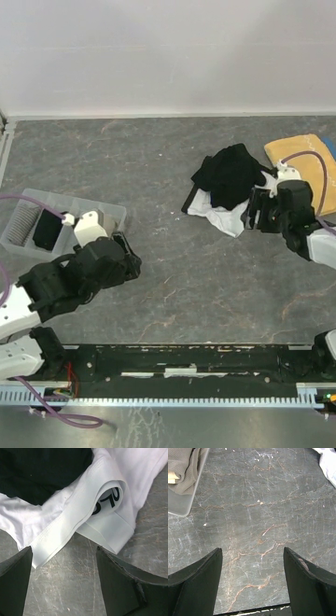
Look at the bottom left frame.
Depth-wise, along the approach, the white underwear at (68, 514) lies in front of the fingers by 4.5 cm.
